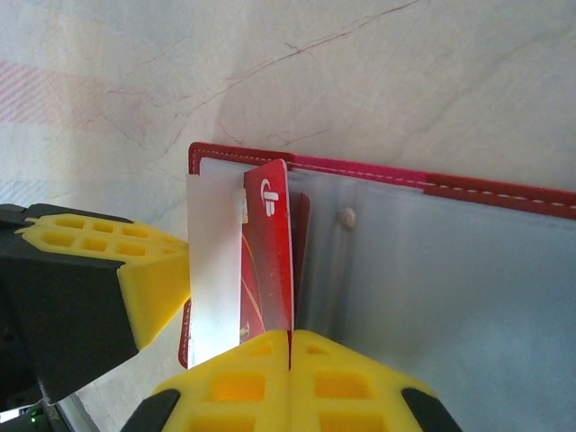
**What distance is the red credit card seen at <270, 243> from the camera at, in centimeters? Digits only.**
10.2

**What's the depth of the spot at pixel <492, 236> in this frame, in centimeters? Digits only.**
7.9

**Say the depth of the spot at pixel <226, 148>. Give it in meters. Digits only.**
0.141

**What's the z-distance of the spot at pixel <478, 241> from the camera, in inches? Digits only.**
3.2

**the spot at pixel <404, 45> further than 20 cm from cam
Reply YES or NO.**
NO

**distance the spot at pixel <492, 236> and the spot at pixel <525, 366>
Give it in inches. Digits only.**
1.1

